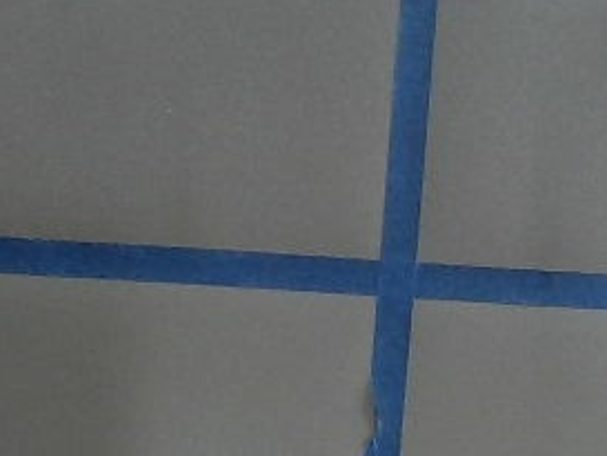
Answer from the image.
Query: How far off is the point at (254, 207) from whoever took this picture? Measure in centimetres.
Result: 24.6 centimetres
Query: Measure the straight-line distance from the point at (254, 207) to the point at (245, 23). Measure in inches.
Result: 1.7 inches
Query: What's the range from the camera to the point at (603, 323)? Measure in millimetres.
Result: 249 millimetres
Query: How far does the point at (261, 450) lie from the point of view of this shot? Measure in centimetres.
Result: 24.7 centimetres
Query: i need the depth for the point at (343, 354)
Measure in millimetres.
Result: 248 millimetres
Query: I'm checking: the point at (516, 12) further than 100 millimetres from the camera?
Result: yep
